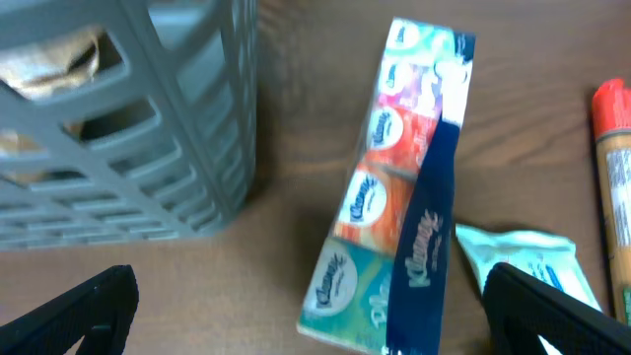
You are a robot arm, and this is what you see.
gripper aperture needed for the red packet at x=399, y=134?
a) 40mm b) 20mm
a) 40mm
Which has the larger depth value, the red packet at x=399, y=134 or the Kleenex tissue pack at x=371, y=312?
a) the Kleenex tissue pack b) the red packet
b) the red packet
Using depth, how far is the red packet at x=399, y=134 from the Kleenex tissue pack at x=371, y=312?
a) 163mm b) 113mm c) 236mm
b) 113mm
